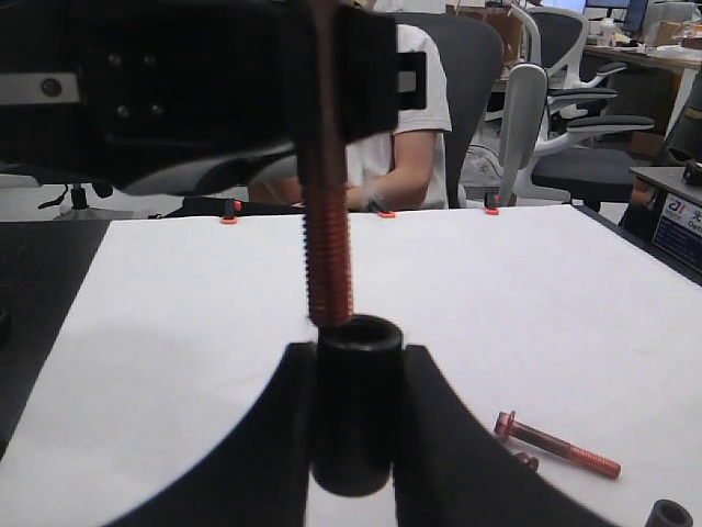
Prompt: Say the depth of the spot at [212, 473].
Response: 2.8 inches

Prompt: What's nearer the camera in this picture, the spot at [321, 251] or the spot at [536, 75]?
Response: the spot at [321, 251]

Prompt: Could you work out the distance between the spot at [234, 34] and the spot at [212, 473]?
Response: 3.1 inches

